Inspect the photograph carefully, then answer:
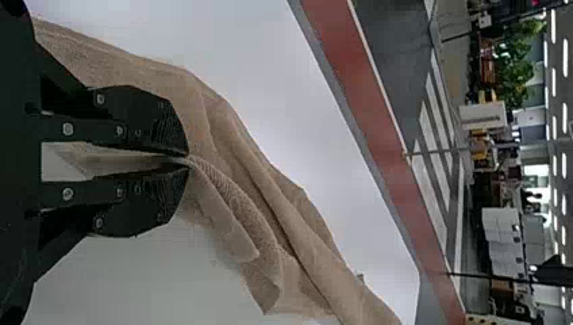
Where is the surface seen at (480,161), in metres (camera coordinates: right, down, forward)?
(5.504, 0.014, 8.246)

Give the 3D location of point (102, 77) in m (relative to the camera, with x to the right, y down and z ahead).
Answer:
(-0.173, -0.078, 0.272)

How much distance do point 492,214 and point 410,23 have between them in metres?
5.520

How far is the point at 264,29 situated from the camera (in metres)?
0.464

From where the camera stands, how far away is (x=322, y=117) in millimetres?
576

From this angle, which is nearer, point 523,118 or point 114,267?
point 114,267

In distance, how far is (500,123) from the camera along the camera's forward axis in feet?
21.735

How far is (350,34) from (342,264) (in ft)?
8.763

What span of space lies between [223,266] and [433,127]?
559.8cm

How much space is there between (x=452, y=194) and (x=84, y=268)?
22.628ft

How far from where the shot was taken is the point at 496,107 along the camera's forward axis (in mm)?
6637

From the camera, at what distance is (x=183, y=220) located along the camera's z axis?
0.328 metres

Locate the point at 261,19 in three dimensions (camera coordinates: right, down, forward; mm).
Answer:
(-40, -223, 460)

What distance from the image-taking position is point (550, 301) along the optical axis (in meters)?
6.754

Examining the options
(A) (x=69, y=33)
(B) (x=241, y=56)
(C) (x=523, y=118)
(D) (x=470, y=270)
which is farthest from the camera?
(C) (x=523, y=118)

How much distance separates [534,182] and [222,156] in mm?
11446

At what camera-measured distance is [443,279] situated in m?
4.872

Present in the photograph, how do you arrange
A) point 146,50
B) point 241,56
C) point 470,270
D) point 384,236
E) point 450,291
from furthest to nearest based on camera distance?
1. point 470,270
2. point 450,291
3. point 384,236
4. point 241,56
5. point 146,50

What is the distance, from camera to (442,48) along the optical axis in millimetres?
6532

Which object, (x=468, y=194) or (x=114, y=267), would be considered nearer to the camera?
(x=114, y=267)

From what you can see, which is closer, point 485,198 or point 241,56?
point 241,56

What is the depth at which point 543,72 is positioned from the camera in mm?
10074

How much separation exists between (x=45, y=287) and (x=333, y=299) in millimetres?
381
